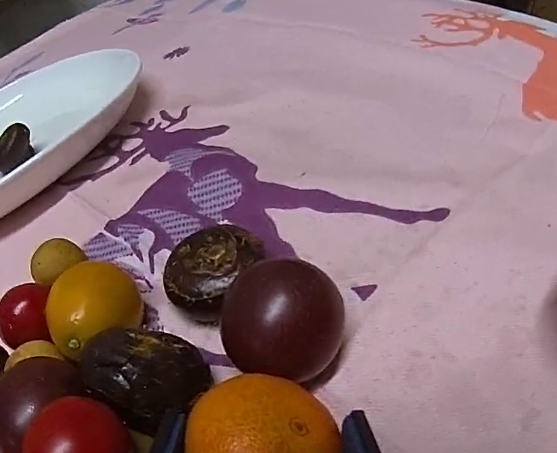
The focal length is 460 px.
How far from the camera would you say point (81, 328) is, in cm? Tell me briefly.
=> 14.4 cm, roughly.
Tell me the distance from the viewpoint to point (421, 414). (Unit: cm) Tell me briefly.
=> Roughly 12.5 cm from the viewpoint.
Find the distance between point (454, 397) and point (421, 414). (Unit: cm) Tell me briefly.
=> About 1.2 cm apart.
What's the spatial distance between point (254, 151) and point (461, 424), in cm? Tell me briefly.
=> Roughly 17.4 cm.
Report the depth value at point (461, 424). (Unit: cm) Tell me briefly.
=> Maybe 12.0 cm.
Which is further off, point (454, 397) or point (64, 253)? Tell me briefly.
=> point (64, 253)
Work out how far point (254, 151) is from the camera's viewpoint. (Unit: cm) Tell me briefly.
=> That's 24.8 cm.
